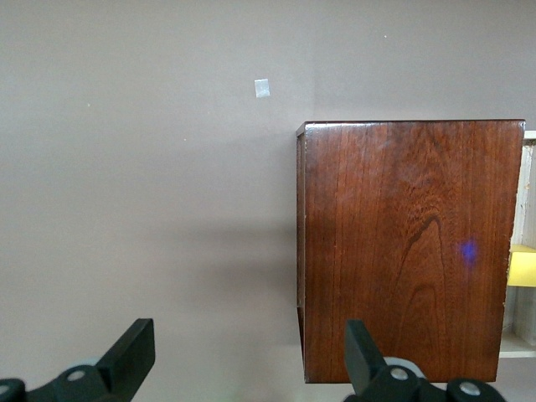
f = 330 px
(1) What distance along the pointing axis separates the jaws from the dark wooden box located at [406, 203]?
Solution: The dark wooden box located at [406, 203]: 23.1 cm.
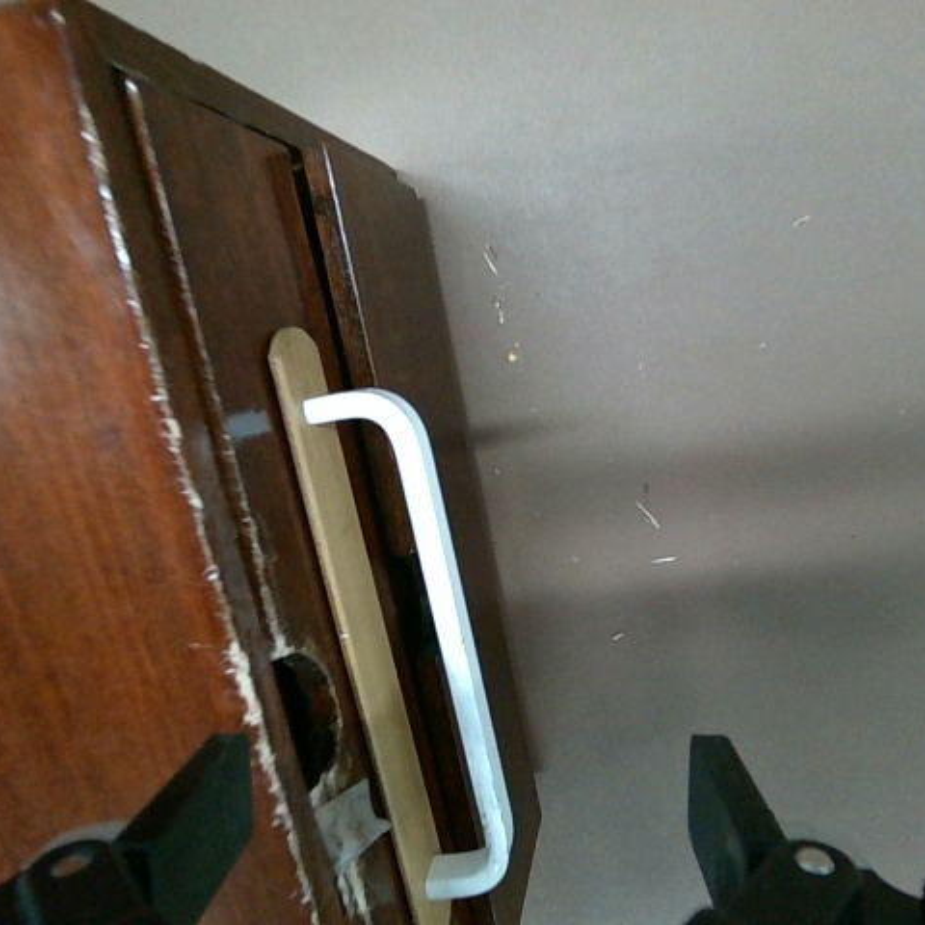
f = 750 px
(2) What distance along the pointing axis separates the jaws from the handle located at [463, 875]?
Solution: The handle located at [463, 875]: 6.4 cm.
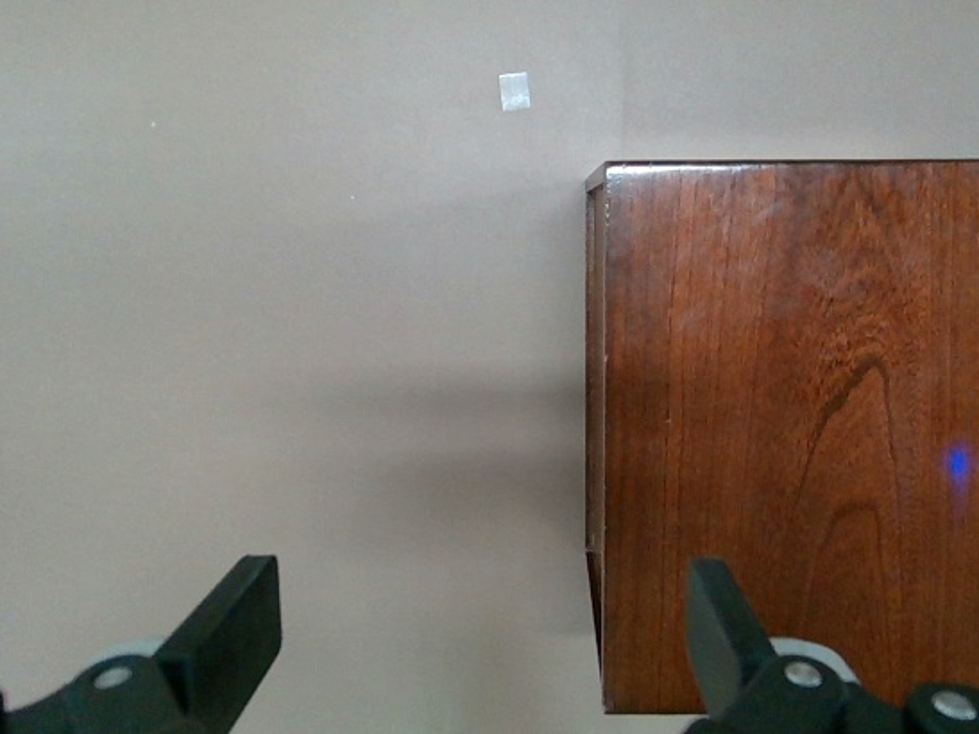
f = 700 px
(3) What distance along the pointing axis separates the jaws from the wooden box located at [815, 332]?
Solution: The wooden box located at [815, 332]: 24.0 cm.
